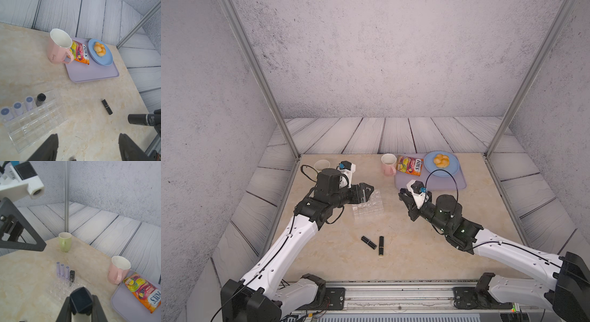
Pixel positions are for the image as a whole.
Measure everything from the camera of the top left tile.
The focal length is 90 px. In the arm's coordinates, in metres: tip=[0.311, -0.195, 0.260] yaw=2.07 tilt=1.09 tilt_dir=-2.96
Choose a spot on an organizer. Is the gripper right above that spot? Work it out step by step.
Organizer: at (32, 129)
Going straight down, the gripper lands at: (45, 140)
Gap right in the picture ≈ -0.043 m
Gap up in the picture ≈ 0.024 m
Picture right, in the arm's axes = (cos(yaw), sin(yaw)) = (cos(2.07), sin(2.07)) = (-0.479, 0.878)
Picture up, in the arm's axes = (-sin(yaw), cos(yaw)) = (-0.878, -0.479)
Move = gap right × picture right + gap up × picture up = -0.043 × (-0.479, 0.878) + 0.024 × (-0.878, -0.479) = (0.000, -0.049) m
Goal = tip + move = (0.311, -0.195) + (0.000, -0.049) = (0.311, -0.244) m
Length of the move = √(0.000² + (-0.049)²) = 0.049 m
Lined up (within 0.02 m)? 0.049 ≥ 0.02, so no
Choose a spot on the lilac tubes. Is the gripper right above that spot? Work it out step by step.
Lilac tubes: at (17, 108)
Going straight down, the gripper lands at: (45, 140)
Gap right in the picture ≈ -0.084 m
Gap up in the picture ≈ 0.053 m
Picture right, in the arm's axes = (cos(yaw), sin(yaw)) = (cos(2.07), sin(2.07)) = (-0.479, 0.878)
Picture up, in the arm's axes = (-sin(yaw), cos(yaw)) = (-0.878, -0.479)
Move = gap right × picture right + gap up × picture up = -0.084 × (-0.479, 0.878) + 0.053 × (-0.878, -0.479) = (-0.006, -0.099) m
Goal = tip + move = (0.311, -0.195) + (-0.006, -0.099) = (0.305, -0.294) m
Length of the move = √((-0.006)² + (-0.099)²) = 0.099 m
Lined up (within 0.02 m)? 0.099 ≥ 0.02, so no
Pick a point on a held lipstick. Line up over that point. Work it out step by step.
Held lipstick: at (139, 119)
Going straight down, the gripper lands at: (45, 140)
Gap right in the picture ≈ 0.111 m
Gap up in the picture ≈ 0.028 m
Picture right, in the arm's axes = (cos(yaw), sin(yaw)) = (cos(2.07), sin(2.07)) = (-0.479, 0.878)
Picture up, in the arm's axes = (-sin(yaw), cos(yaw)) = (-0.878, -0.479)
Move = gap right × picture right + gap up × picture up = 0.111 × (-0.479, 0.878) + 0.028 × (-0.878, -0.479) = (-0.078, 0.084) m
Goal = tip + move = (0.311, -0.195) + (-0.078, 0.084) = (0.233, -0.111) m
Length of the move = √((-0.078)² + 0.084²) = 0.115 m
Lined up before the move (within 0.02 m)? 0.115 ≥ 0.02, so no
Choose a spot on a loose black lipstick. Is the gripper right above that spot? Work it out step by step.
Loose black lipstick: at (107, 106)
Going straight down, the gripper lands at: (45, 140)
Gap right in the picture ≈ 0.255 m
Gap up in the picture ≈ 0.135 m
Picture right, in the arm's axes = (cos(yaw), sin(yaw)) = (cos(2.07), sin(2.07)) = (-0.479, 0.878)
Picture up, in the arm's axes = (-sin(yaw), cos(yaw)) = (-0.878, -0.479)
Move = gap right × picture right + gap up × picture up = 0.255 × (-0.479, 0.878) + 0.135 × (-0.878, -0.479) = (-0.241, 0.159) m
Goal = tip + move = (0.311, -0.195) + (-0.241, 0.159) = (0.070, -0.036) m
Length of the move = √((-0.241)² + 0.159²) = 0.289 m
Lined up (within 0.02 m)? 0.289 ≥ 0.02, so no
